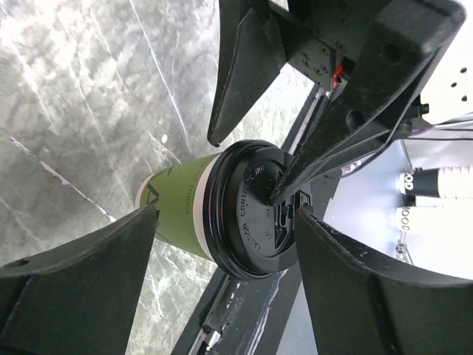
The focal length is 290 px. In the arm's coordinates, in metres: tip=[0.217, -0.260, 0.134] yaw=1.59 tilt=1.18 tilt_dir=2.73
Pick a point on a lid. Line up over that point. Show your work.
Lid: at (250, 234)
Where the gripper would land: (206, 213)
Error right in the image ≈ 0.022 m
Error up in the image ≈ -0.012 m
Image right, in the arm's axes = (cos(yaw), sin(yaw)) = (cos(1.59), sin(1.59)) = (-0.019, 1.000)
Image up, in the arm's axes = (-sin(yaw), cos(yaw)) = (-1.000, -0.019)
Move = error right × image right + error up × image up = 0.022 × (-0.019, 1.000) + (-0.012) × (-1.000, -0.019) = (0.012, 0.022) m
New position = tip + move = (0.217, -0.260) + (0.012, 0.022) = (0.229, -0.238) m
Distance to move = √(0.012² + 0.022²) = 0.025 m
Lined up before moving (within 0.02 m)? 0.025 ≥ 0.02, so no
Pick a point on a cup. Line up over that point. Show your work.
Cup: at (209, 200)
Where the gripper would land: (206, 213)
Error right in the image ≈ 0.002 m
Error up in the image ≈ 0.007 m
Image right, in the arm's axes = (cos(yaw), sin(yaw)) = (cos(1.59), sin(1.59)) = (-0.019, 1.000)
Image up, in the arm's axes = (-sin(yaw), cos(yaw)) = (-1.000, -0.019)
Move = error right × image right + error up × image up = 0.002 × (-0.019, 1.000) + 0.007 × (-1.000, -0.019) = (-0.007, 0.002) m
New position = tip + move = (0.217, -0.260) + (-0.007, 0.002) = (0.210, -0.258) m
Distance to move = √((-0.007)² + 0.002²) = 0.007 m
Lined up before moving (within 0.02 m)? 0.007 < 0.02, so yes
